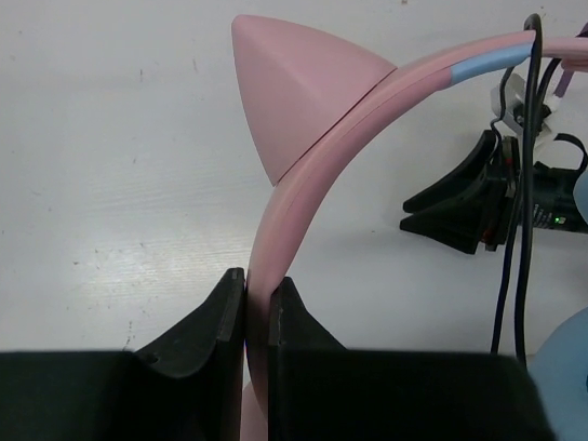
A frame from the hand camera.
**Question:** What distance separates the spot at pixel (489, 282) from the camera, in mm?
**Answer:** 484 millimeters.

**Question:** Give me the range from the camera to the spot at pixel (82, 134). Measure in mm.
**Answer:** 482 millimeters.

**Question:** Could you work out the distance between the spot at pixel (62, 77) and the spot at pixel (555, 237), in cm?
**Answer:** 60.4 centimeters.

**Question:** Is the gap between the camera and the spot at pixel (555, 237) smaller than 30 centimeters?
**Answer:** No.

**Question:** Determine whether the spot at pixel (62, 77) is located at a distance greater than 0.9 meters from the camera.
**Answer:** No.

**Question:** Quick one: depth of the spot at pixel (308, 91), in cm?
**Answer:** 12.5 centimeters.

